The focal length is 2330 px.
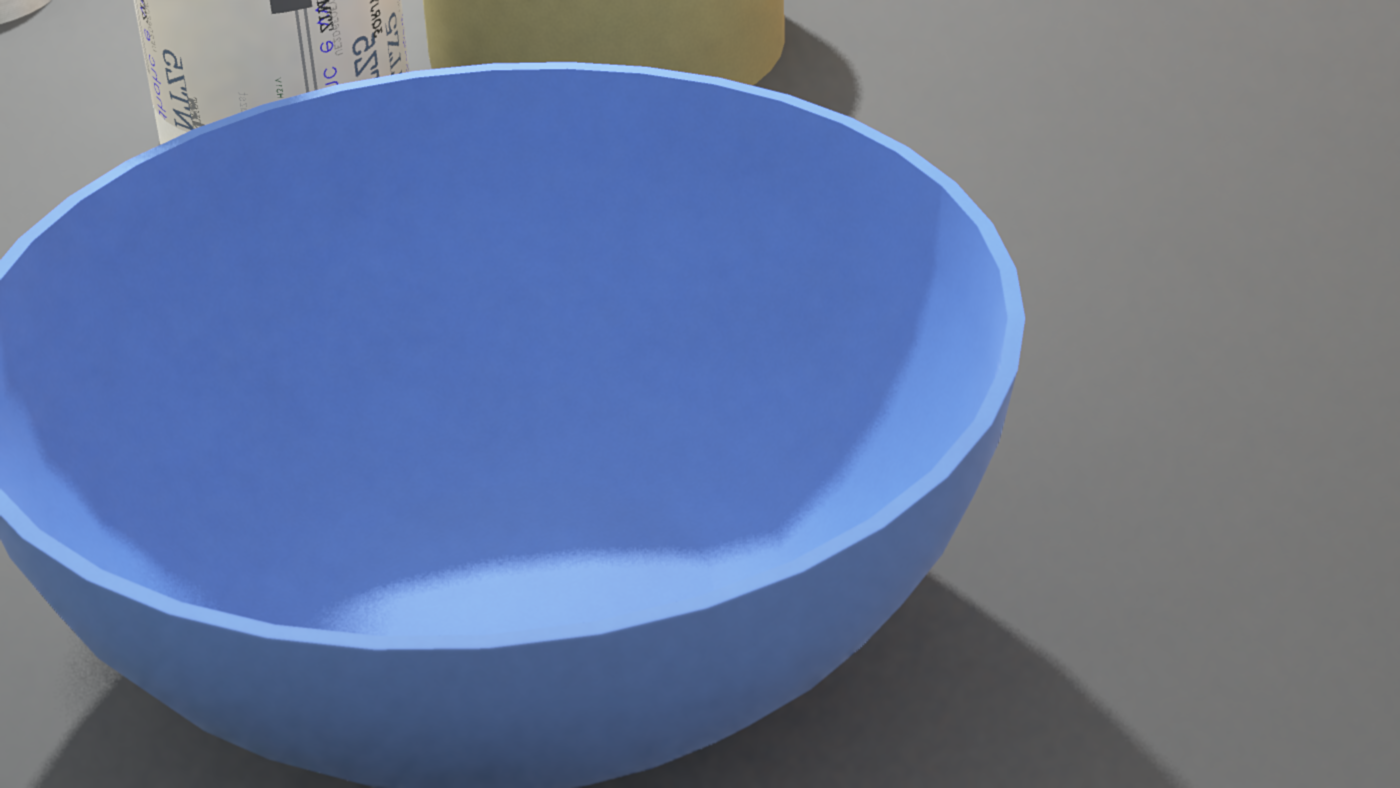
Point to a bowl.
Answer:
(499, 414)

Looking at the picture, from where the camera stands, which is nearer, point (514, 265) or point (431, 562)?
point (431, 562)

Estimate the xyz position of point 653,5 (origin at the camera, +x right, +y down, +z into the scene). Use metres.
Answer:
(-0.012, -0.101, 0.606)

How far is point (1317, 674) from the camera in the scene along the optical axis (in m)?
0.435

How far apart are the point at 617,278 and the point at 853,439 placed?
7.0 cm

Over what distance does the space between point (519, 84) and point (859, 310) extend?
0.290ft

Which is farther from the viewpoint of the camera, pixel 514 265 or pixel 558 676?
pixel 514 265

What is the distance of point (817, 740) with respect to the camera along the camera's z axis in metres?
0.425

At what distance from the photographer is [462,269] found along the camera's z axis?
0.501m

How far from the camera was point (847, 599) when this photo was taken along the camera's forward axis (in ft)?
1.192

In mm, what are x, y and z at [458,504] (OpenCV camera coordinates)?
(-50, 23, 480)

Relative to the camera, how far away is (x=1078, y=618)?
1.478 feet

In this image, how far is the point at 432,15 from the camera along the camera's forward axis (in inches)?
25.07

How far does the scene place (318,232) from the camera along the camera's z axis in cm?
49.1

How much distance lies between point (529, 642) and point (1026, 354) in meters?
0.218

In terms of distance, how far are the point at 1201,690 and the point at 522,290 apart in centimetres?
16.8

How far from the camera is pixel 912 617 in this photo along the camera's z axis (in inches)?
17.81

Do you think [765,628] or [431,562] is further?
[431,562]
